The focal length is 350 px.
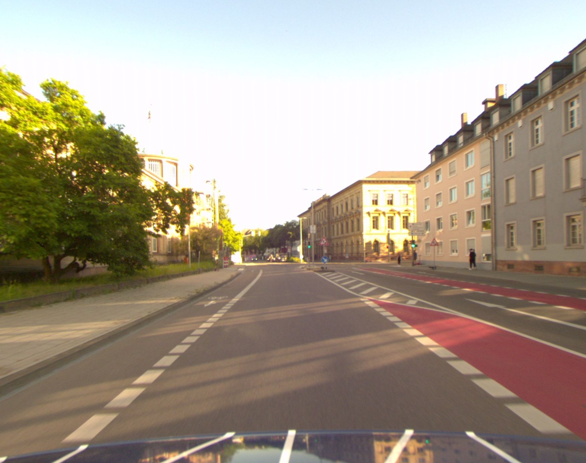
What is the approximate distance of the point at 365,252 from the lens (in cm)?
6848

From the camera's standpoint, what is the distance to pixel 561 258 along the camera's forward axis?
21.1 meters

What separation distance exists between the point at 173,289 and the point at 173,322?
8.07m

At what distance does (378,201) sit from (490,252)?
1673 inches

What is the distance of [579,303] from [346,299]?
7.00 m

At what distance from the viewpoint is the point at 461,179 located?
33.9 metres

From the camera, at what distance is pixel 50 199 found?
1125 cm

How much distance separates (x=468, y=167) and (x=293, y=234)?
47589mm

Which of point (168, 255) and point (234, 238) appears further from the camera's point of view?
point (234, 238)

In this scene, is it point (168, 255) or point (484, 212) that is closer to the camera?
point (484, 212)

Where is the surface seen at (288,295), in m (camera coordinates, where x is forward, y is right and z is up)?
(14.37, -0.19, -2.70)

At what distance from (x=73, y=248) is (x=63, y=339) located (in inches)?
337

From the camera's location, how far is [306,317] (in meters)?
8.91

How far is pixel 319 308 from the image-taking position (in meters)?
10.2

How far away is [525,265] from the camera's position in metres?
24.4

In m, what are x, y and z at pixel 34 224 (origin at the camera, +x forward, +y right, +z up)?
(9.80, -7.29, 0.18)

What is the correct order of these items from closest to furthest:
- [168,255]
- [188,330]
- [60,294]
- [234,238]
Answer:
[188,330]
[60,294]
[168,255]
[234,238]

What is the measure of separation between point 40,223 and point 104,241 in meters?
5.01

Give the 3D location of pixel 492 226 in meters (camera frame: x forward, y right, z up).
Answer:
(28.26, 16.19, 0.35)

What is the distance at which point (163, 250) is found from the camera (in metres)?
38.1

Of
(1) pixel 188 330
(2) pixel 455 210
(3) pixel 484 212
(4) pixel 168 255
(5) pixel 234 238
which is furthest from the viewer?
(5) pixel 234 238

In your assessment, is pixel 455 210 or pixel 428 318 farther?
pixel 455 210

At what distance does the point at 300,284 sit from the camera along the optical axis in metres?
19.0
